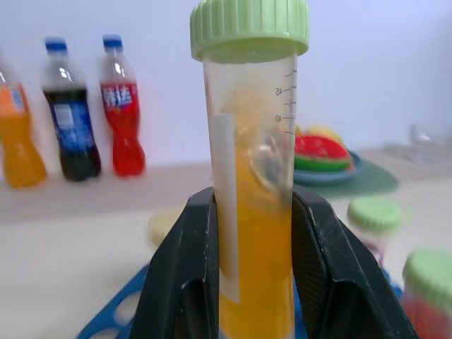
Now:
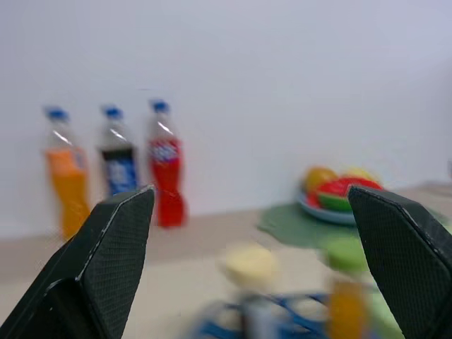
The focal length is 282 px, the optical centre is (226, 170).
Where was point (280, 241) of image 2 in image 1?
hidden
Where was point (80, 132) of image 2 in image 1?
[20, 67]
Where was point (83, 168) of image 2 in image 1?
[25, 109]
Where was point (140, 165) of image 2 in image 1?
[92, 110]
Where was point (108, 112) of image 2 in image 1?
[52, 46]
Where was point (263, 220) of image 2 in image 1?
hidden
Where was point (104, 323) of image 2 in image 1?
on the gripper
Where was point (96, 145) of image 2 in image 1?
[40, 84]
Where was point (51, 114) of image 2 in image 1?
out of view
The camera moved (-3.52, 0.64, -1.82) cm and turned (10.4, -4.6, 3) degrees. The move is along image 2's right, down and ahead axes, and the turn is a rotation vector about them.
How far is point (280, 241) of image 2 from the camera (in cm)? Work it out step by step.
Same point in image 1: hidden, so can't triangulate
Depth by eye ≈ 47.0 cm
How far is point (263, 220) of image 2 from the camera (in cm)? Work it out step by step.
Same point in image 1: hidden, so can't triangulate
Depth by eye ≈ 55.8 cm
